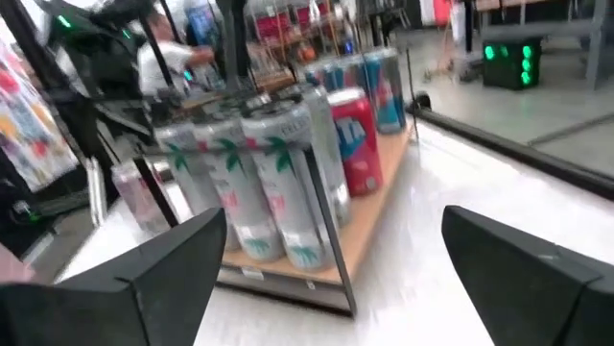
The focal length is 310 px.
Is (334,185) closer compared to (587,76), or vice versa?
(334,185)

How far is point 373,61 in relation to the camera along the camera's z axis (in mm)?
499

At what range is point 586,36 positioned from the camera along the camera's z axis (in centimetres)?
266.7

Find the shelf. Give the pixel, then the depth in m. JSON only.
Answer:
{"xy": [369, 231], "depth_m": 0.346}

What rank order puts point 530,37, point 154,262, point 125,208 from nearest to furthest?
point 154,262 < point 125,208 < point 530,37

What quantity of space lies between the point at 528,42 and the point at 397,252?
3.58 m

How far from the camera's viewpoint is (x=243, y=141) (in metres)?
0.27

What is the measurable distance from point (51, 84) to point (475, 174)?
0.83 metres

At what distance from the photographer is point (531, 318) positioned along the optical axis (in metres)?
0.07

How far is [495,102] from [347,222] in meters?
3.05

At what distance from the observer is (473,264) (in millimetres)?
89

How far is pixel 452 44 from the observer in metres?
3.92

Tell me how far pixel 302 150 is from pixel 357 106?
15.4 cm

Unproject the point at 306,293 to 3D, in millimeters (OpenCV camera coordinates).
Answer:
(-2, 130, 329)

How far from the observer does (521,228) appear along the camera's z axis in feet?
1.13

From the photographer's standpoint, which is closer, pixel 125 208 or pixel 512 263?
pixel 512 263

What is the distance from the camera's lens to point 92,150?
2.360ft

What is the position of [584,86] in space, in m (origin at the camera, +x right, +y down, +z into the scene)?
(2.367, -0.714, 2.629)
